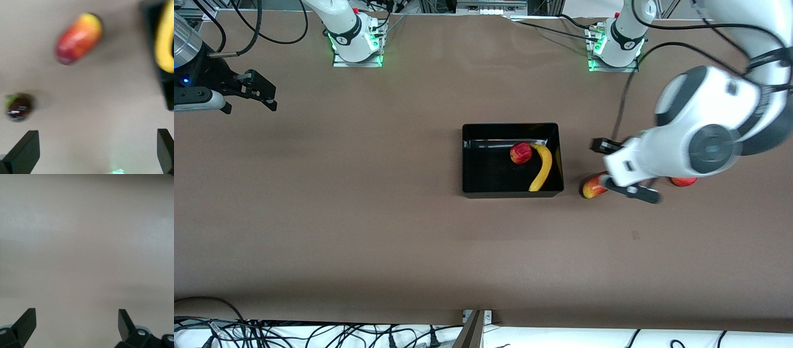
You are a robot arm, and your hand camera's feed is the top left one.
Question: distance left right from fingers to the small dark fruit at pixel [19, 107], in millimetres? A rough figure will do.
Answer: left by 201 mm

Question: lateral/vertical alignment correction for the oblong fruit at pixel [79, 38]
[millimetres] A rough figure will do.
Answer: left by 55 mm, then up by 81 mm

Question: Along the approach direction, how far must the gripper still advance to reach the oblong fruit at pixel [79, 38], in millimetres? A rough figure will do.
Answer: approx. 239 mm

Question: The banana at pixel [169, 33]: left or right of the hand?
Answer: right

Question: In the wrist camera's image, what's the vertical gap between the banana at pixel [169, 33] and the gripper's pointing direction, in millimetres? A rough figure will do.
Answer: up by 93 mm

